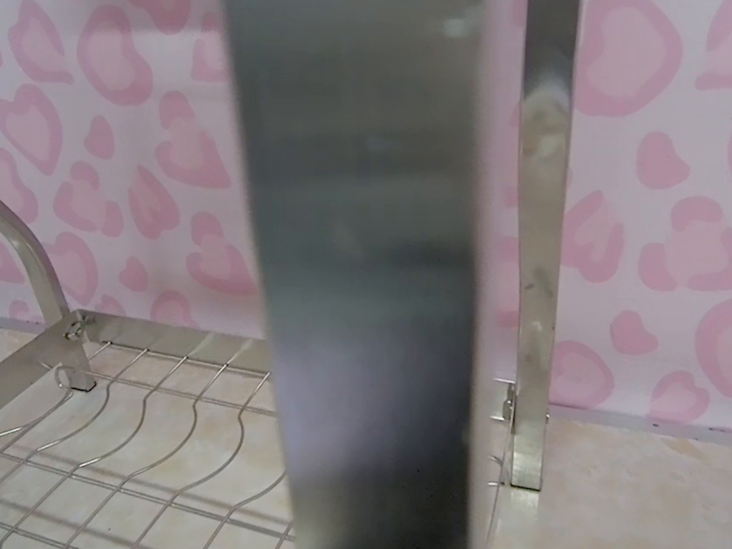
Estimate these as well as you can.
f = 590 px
Q1. Estimate the real-world distance between the point at 133,537 and the point at 605,16. Use a full sentence.
A1. The real-world distance between the point at 133,537 and the point at 605,16 is approximately 426 millimetres.

Q2. is the point at 676,507 nearer to camera compared to the point at 4,41
Write 1 for yes and 0 for no.
A2. 1

Q3. How long would a straight line from the point at 676,507 to the point at 4,41 be? Use a full sentence.
A3. In the real scene, the point at 676,507 and the point at 4,41 are separated by 626 millimetres, point to point.

Q4. Out of the point at 605,16 and the point at 72,78, which one is the farther away? Use a full sentence.
A4. Of the point at 605,16 and the point at 72,78, the more distant from the viewpoint is the point at 72,78.

Q5. From the camera's point of view, is the point at 673,145 more than 800 millimetres away? Write 1 for yes and 0 for no.
A5. 0

Q6. Depth to the point at 133,537, please. Use a full sentence.
A6. Measured from the camera, the point at 133,537 is 378 millimetres away.

Q7. depth from camera for the point at 620,521
Use a full sentence.
A7. The point at 620,521 sits 357 millimetres from the camera.

Q8. What's the 3D distance the point at 72,78 to the point at 673,145? Use a full sentence.
A8. Measured in 3D, the distance from the point at 72,78 to the point at 673,145 is 478 millimetres.

